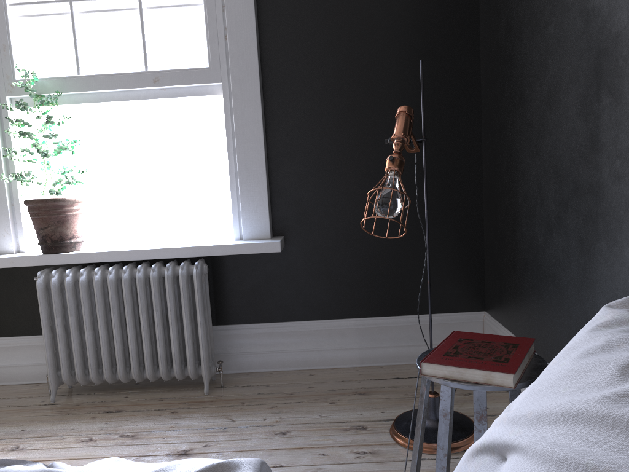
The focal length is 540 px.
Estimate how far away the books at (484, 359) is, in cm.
172.7
